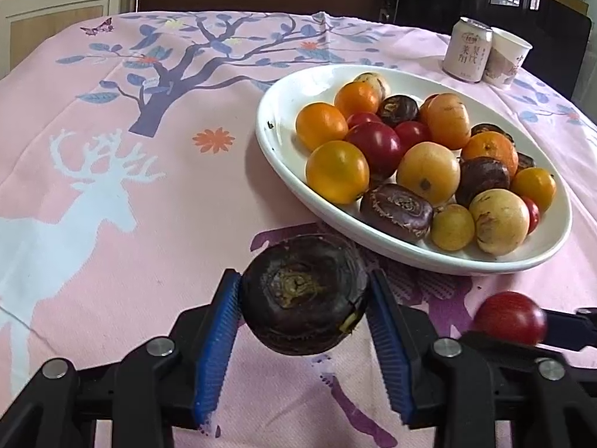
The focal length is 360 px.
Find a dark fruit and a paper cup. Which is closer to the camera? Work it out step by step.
Dark fruit: pixel (302, 292), depth ≈ 10.7 cm
Paper cup: pixel (507, 54), depth ≈ 45.8 cm
Depths: 10.7 < 45.8
Closer to the camera: dark fruit
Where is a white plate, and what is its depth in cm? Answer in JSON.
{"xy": [319, 83], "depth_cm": 32.5}
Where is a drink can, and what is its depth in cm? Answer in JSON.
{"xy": [471, 38], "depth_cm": 45.1}
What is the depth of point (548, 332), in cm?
14.1
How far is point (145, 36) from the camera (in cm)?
45.4
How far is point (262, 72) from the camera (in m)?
0.40
